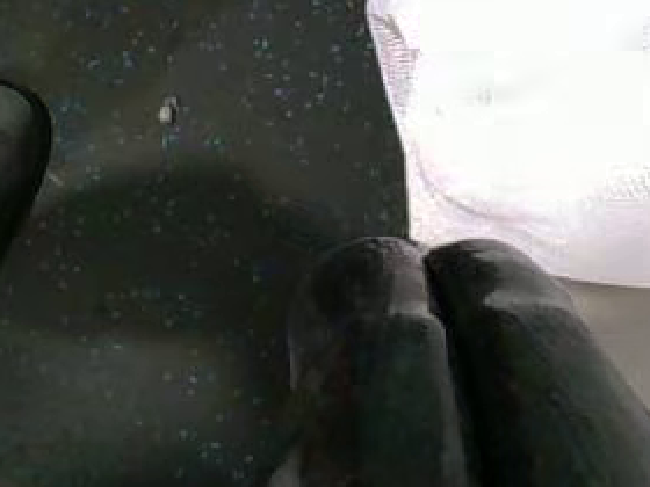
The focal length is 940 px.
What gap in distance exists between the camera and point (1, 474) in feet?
2.060

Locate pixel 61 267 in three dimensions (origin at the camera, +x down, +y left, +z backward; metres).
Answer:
(0.016, 0.178, -0.621)

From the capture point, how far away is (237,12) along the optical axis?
61.9cm

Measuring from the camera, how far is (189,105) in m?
0.621

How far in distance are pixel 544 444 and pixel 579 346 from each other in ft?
0.035

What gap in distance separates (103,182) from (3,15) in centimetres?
12.8

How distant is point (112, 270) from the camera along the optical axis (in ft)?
2.053

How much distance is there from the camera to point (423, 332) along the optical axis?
0.072 m

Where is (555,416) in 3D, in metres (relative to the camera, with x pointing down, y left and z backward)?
(0.012, -0.016, -0.064)

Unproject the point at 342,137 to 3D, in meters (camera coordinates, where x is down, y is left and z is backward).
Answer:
(-0.072, -0.011, -0.638)

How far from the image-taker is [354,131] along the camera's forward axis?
63.9cm

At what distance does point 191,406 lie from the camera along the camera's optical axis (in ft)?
2.102

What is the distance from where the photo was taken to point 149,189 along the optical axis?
0.623 metres

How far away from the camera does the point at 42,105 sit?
2.005 ft
